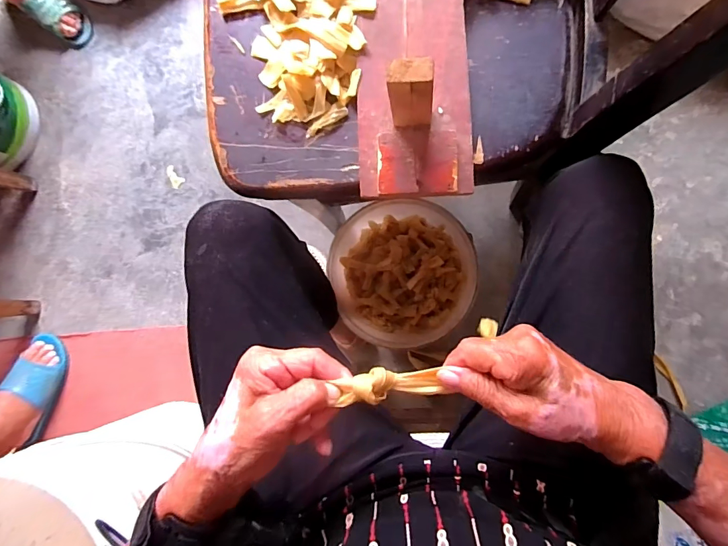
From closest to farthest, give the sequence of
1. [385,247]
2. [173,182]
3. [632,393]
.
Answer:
[632,393] → [385,247] → [173,182]

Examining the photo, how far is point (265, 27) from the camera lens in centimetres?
46.9

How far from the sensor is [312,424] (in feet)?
0.940

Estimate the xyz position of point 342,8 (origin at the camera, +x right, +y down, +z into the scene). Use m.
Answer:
(-0.020, -0.283, 0.440)

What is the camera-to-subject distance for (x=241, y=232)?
0.417 meters

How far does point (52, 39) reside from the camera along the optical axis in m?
0.989

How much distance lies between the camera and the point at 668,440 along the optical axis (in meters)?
0.235

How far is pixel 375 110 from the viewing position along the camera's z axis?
43.4 cm

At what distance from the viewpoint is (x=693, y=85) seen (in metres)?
0.283

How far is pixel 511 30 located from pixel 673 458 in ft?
1.393

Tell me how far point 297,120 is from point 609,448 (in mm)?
419

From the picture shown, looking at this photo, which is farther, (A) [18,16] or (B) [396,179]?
(A) [18,16]

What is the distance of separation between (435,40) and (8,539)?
37.21 inches

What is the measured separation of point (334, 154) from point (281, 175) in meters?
0.063

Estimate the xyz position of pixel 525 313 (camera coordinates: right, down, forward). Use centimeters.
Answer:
(16.1, 4.0, 38.6)

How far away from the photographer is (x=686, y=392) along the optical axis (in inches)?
29.18

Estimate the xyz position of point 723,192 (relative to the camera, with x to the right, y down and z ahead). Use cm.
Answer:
(72.3, -16.2, 74.4)

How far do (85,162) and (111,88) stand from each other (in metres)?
0.172

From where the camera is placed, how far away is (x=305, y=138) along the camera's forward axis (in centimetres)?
45.7

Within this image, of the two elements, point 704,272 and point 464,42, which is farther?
point 704,272

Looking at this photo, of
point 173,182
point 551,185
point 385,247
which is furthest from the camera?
point 173,182

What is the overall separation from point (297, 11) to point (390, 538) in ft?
1.683

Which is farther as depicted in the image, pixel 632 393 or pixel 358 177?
pixel 358 177
